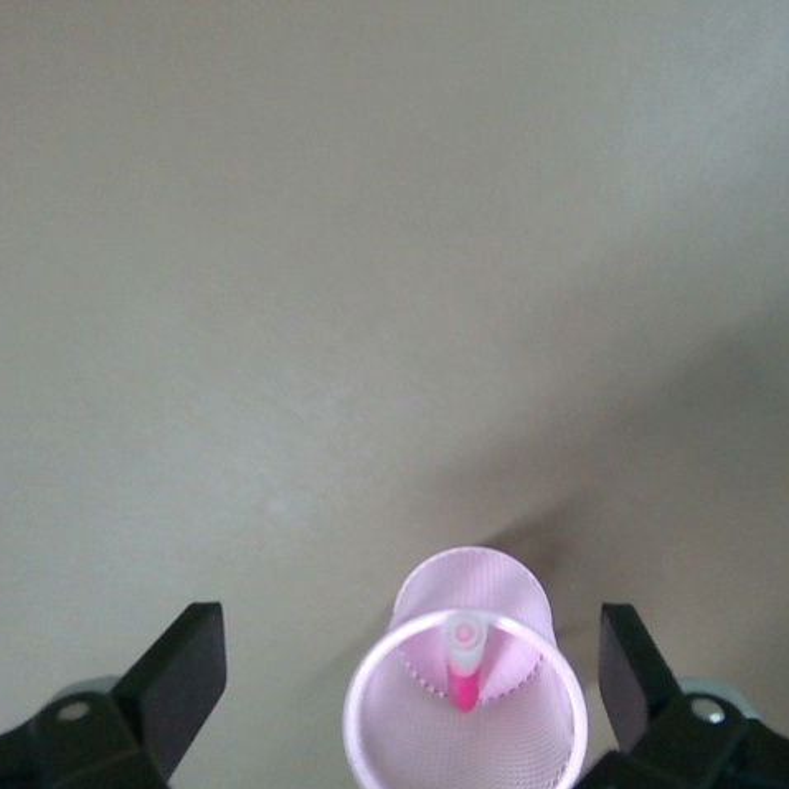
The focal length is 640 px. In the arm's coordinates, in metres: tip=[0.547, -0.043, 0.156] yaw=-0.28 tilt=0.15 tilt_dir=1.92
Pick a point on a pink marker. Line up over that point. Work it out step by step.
Pink marker: at (466, 628)
Spot straight below the gripper: (464, 534)
Offset right in the image ≈ 0.007 m
Offset up in the image ≈ -0.023 m
Image right, in the arm's axes = (cos(yaw), sin(yaw)) = (cos(-0.28), sin(-0.28)) = (0.961, -0.276)
Image up, in the arm's axes = (-sin(yaw), cos(yaw)) = (0.276, 0.961)
Move = offset right × image right + offset up × image up = 0.007 × (0.961, -0.276) + (-0.023) × (0.276, 0.961) = (0.000, -0.024) m
Target = tip + move = (0.547, -0.043) + (0.000, -0.024) = (0.547, -0.067) m
Distance to move = √(0.000² + (-0.024)²) = 0.024 m
Lined up before moving (within 0.02 m)? 0.024 ≥ 0.02, so no
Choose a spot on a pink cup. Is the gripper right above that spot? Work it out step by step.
Pink cup: at (410, 741)
Spot straight below the gripper: (464, 534)
Offset right in the image ≈ -0.023 m
Offset up in the image ≈ -0.089 m
Image right, in the arm's axes = (cos(yaw), sin(yaw)) = (cos(-0.28), sin(-0.28)) = (0.961, -0.276)
Image up, in the arm's axes = (-sin(yaw), cos(yaw)) = (0.276, 0.961)
Move = offset right × image right + offset up × image up = -0.023 × (0.961, -0.276) + (-0.089) × (0.276, 0.961) = (-0.047, -0.079) m
Target = tip + move = (0.547, -0.043) + (-0.047, -0.079) = (0.500, -0.122) m
Distance to move = √((-0.047)² + (-0.079)²) = 0.092 m
Lined up (within 0.02 m)? 0.092 ≥ 0.02, so no
